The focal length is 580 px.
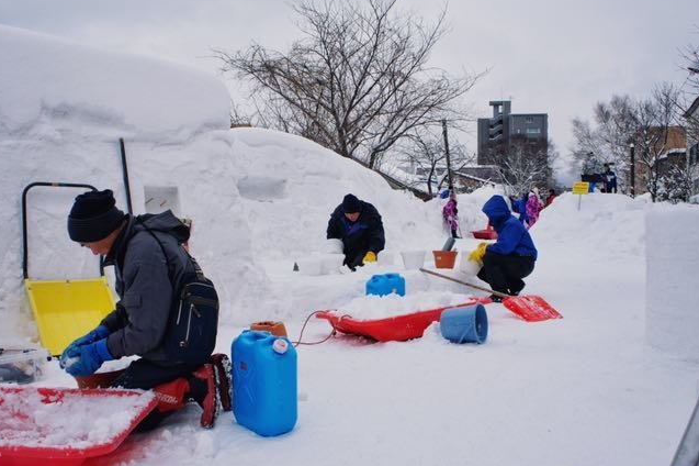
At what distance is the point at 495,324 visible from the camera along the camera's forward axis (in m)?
5.19

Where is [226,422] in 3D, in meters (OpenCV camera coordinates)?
(-0.61, 0.94, 2.85)

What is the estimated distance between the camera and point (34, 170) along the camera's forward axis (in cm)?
450

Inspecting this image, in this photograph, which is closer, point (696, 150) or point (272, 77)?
point (272, 77)

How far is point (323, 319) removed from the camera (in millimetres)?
5204

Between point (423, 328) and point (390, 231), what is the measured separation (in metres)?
7.42

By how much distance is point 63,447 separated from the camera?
2043 mm

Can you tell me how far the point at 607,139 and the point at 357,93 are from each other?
28401mm

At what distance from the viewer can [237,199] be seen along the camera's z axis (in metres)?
5.57

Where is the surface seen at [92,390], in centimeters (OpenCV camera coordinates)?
(-117, 72, 259)

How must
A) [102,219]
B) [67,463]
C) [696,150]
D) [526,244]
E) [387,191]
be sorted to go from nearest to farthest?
1. [67,463]
2. [102,219]
3. [526,244]
4. [387,191]
5. [696,150]

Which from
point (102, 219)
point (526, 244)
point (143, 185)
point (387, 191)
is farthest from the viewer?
point (387, 191)

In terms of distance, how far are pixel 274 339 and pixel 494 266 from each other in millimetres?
4196

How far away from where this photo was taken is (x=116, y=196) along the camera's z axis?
484 cm

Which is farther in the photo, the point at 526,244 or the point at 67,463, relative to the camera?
the point at 526,244

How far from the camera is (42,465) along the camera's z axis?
2070 mm

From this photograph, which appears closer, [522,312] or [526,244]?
[522,312]

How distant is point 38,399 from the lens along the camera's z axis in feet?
8.55

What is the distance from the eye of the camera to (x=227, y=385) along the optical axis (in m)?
2.93

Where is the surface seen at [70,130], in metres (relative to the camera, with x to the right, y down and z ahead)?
(-2.33, -0.86, 4.75)

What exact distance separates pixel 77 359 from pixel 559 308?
484 cm

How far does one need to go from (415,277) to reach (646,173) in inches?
1465

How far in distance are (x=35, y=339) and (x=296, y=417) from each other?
2.49 metres
